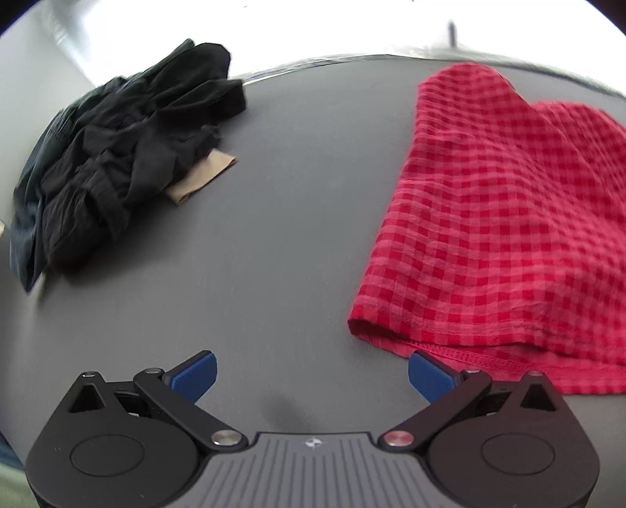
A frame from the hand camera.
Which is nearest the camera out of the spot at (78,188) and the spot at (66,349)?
The spot at (78,188)
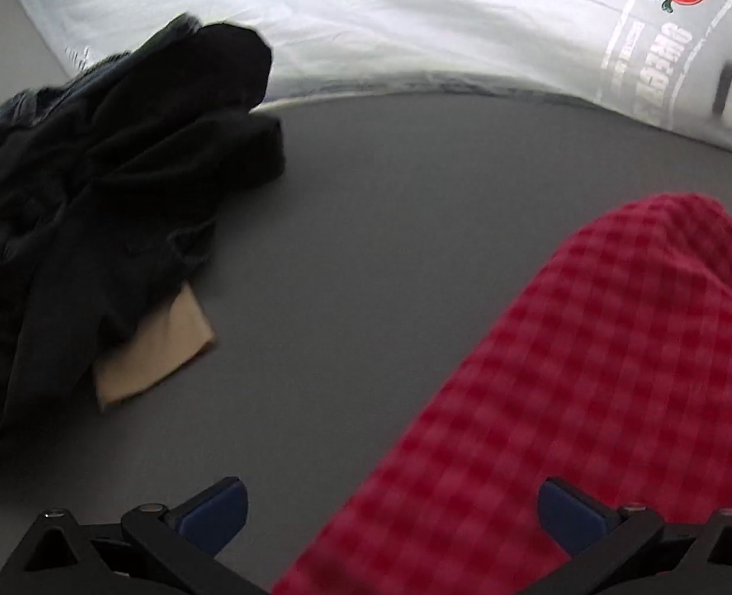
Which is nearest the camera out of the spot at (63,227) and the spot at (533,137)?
The spot at (63,227)
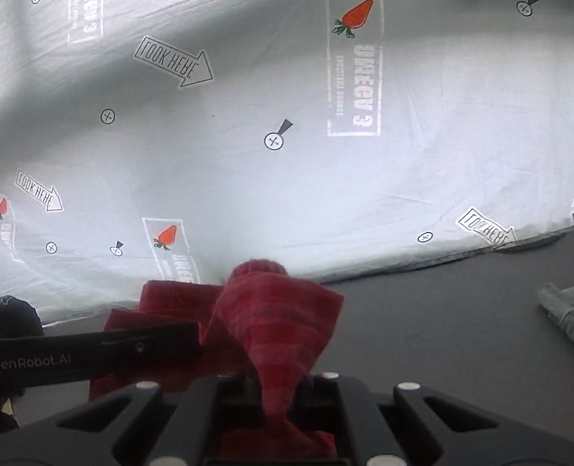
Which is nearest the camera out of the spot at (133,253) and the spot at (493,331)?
The spot at (493,331)
